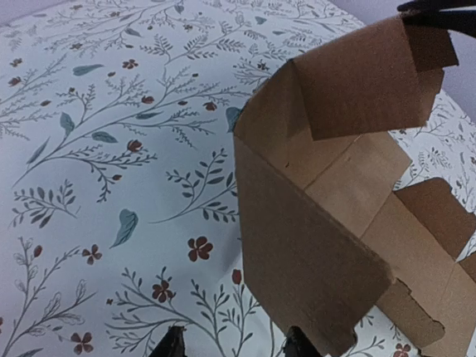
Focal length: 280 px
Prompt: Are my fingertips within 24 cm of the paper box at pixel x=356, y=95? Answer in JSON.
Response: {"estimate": true}

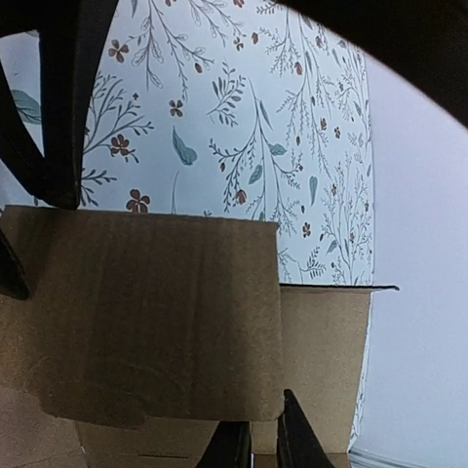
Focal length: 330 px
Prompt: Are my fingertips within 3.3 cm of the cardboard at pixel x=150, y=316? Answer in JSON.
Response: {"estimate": false}

